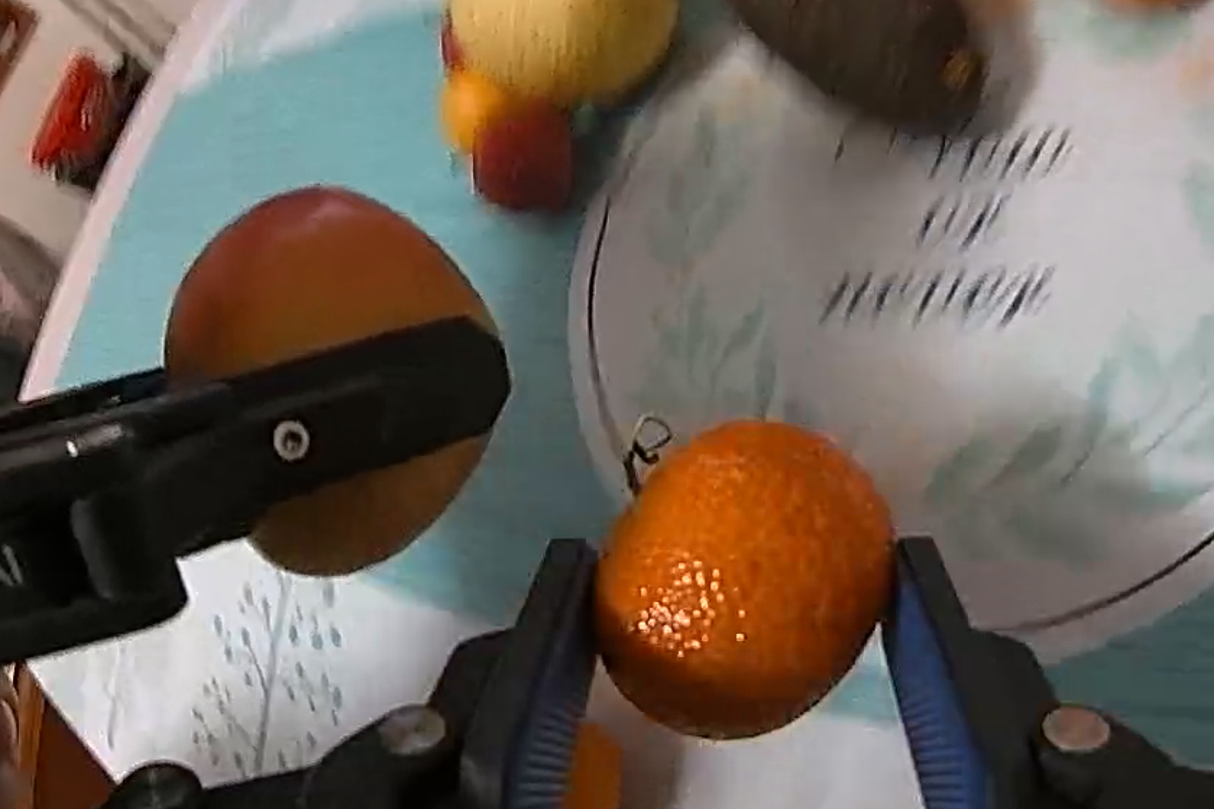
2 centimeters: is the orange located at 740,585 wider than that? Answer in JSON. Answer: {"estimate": true}
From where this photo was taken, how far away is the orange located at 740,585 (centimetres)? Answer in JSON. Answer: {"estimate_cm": 9.9}
